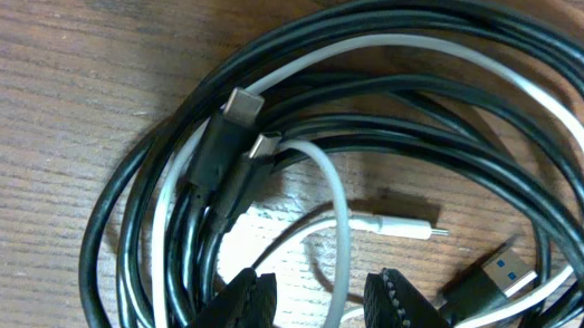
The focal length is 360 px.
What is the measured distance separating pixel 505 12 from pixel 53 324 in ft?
0.556

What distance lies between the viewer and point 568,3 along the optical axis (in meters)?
0.098

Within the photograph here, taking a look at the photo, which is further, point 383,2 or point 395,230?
point 395,230

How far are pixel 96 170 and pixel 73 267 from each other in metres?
0.035

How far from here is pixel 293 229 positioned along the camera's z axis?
0.119 meters

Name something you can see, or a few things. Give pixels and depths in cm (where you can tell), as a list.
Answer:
- long black cable (485,152)
- shorter white cable (341,202)
- blue USB plug (496,279): 12.0 cm

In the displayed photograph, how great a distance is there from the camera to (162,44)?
0.098 metres

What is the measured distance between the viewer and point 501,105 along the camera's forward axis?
101 millimetres

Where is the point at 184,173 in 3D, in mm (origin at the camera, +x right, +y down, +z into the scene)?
(-28, 2, 97)

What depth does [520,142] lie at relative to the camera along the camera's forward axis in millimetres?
112

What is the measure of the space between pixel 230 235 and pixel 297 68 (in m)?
0.058

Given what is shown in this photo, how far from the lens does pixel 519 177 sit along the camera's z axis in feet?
0.279

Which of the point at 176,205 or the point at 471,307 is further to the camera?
the point at 471,307

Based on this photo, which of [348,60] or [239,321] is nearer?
[239,321]

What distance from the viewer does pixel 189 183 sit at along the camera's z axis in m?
0.097

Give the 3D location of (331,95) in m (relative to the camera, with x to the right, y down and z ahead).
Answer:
(0.011, -0.019, 0.098)

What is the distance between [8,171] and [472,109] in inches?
5.39

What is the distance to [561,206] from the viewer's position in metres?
0.083
